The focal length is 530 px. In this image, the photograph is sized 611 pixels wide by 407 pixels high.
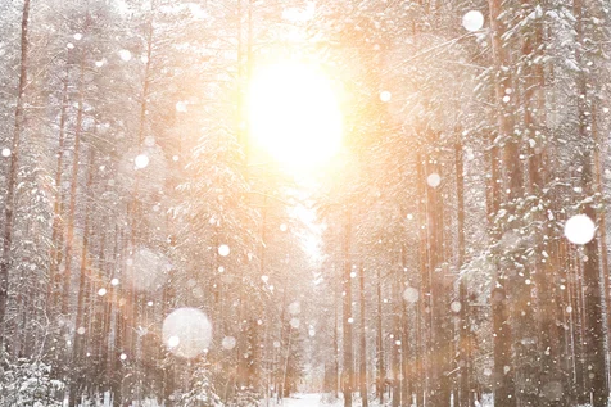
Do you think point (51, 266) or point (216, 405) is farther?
point (51, 266)

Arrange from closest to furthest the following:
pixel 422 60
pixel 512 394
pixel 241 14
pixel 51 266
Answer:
pixel 422 60, pixel 512 394, pixel 241 14, pixel 51 266

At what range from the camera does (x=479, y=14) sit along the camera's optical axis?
15.1m

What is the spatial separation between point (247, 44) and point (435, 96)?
9.81 meters

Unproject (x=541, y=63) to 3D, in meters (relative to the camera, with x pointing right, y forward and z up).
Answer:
(3.88, 8.60, 2.31)

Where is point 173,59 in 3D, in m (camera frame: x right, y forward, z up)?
(-5.30, 21.59, 5.80)

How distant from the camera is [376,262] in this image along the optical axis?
69.6ft

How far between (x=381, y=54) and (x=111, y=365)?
1962 cm

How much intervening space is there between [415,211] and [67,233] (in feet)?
45.4

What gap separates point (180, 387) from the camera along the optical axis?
2700 centimetres

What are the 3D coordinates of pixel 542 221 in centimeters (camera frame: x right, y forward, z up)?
(376, 834, -28)

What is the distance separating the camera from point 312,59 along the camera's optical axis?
18761mm

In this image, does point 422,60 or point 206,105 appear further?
point 206,105

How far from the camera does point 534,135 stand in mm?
8659

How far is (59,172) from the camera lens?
71.8ft

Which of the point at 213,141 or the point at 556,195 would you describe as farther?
the point at 213,141

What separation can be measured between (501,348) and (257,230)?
8572mm

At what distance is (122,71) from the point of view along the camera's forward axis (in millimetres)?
23110

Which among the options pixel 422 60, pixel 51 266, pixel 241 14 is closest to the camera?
pixel 422 60

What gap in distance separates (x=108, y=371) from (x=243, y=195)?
12975 millimetres

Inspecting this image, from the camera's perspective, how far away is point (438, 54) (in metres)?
11.7

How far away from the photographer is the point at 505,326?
1402cm

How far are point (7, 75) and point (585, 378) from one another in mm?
25353
